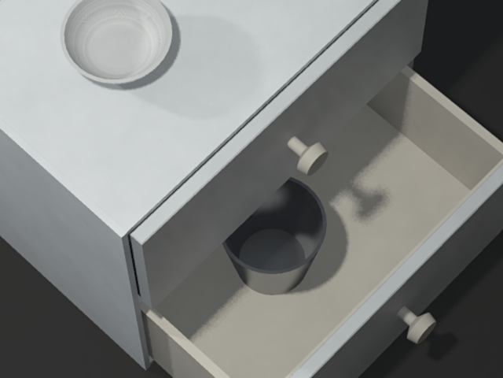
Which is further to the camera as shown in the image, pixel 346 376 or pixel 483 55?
pixel 483 55

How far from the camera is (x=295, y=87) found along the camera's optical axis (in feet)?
4.619

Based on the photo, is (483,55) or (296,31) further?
(483,55)

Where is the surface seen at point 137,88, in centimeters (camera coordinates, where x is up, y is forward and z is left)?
(7.4, 140.0, 8.5)

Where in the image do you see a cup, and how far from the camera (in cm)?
[279,239], 164.4 cm

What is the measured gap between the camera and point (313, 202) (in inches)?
62.28

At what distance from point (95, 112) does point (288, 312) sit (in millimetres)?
315

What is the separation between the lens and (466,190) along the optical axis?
1.666 meters

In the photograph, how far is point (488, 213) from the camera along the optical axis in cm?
156.1

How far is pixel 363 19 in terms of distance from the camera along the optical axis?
4.697 feet

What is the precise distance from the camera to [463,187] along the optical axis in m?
1.668

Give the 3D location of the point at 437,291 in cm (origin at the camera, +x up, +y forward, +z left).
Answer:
(-8.7, 161.3, -15.8)

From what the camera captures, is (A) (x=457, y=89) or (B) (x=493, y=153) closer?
(B) (x=493, y=153)

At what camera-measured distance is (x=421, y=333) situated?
5.027 feet

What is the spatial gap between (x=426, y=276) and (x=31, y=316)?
345 millimetres

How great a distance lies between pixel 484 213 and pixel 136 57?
0.332m

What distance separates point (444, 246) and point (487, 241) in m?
0.128

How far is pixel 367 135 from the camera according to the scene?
1.690 meters
